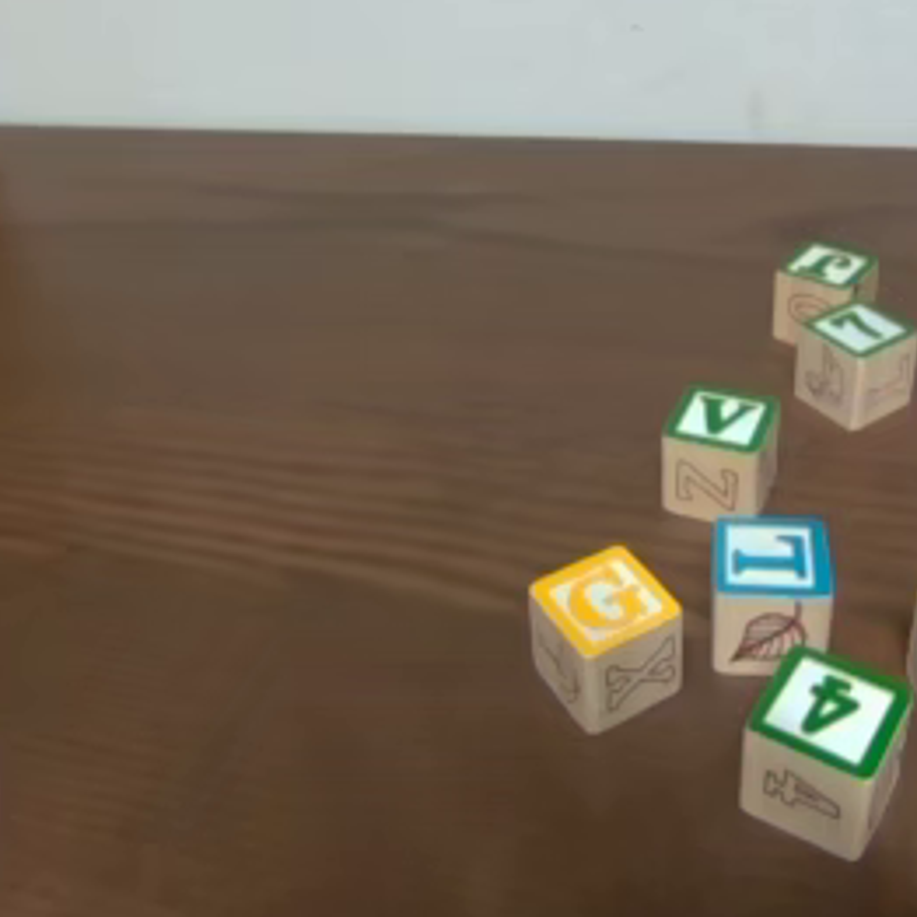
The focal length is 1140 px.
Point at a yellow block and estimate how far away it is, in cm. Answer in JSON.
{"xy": [603, 596], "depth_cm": 29.4}
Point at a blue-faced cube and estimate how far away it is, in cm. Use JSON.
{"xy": [775, 558], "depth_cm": 30.1}
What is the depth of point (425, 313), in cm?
48.2
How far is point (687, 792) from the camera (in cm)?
27.7
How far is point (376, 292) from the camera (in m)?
0.500
